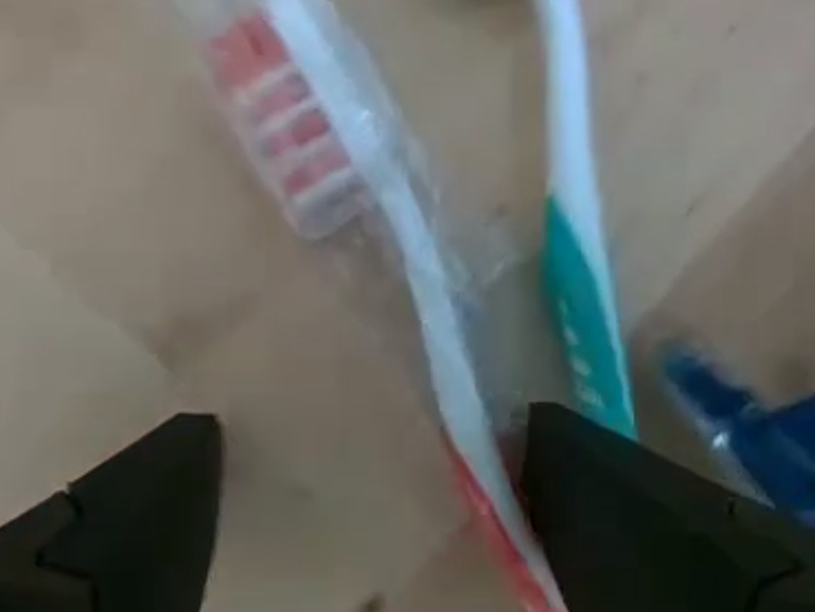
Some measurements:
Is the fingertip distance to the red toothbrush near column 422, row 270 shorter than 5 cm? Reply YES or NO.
YES

